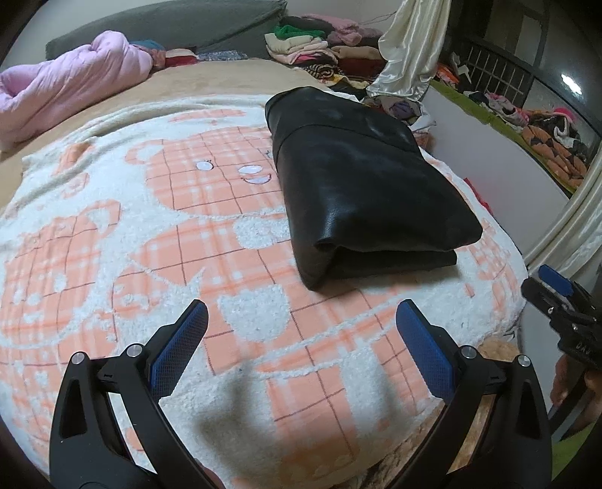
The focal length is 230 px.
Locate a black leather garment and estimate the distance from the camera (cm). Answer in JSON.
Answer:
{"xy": [361, 188], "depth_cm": 18.4}

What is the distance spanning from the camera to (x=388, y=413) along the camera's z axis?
14.4 cm

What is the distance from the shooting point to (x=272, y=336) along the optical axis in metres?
0.175

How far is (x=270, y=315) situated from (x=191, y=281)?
0.077m

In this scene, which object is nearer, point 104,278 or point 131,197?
point 104,278

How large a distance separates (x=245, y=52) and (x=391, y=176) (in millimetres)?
1942

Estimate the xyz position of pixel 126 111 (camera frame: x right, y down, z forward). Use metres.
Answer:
(-0.409, -0.302, 0.366)

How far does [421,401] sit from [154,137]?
1.816ft

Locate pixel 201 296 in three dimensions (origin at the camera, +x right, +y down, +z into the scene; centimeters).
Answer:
(-8.5, 4.8, 18.2)

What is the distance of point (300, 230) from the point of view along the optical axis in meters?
0.185

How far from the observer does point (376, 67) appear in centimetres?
138.7

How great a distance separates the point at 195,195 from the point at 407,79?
1829 millimetres

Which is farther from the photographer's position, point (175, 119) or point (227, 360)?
point (175, 119)

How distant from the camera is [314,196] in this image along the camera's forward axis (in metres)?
0.181

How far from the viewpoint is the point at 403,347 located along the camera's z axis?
0.616ft

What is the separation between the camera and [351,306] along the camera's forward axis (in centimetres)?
20.9

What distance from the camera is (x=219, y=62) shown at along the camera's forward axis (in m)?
1.133
